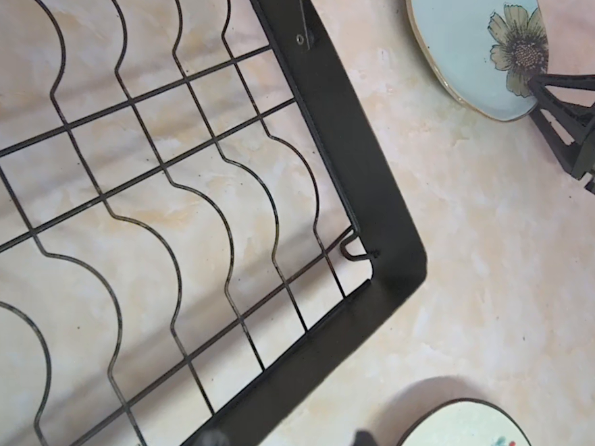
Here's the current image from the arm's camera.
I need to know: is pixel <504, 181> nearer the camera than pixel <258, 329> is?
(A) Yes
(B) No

B

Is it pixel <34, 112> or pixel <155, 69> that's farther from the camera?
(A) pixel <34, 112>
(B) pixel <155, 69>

B

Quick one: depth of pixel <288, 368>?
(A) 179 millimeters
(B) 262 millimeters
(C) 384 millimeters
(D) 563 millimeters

B

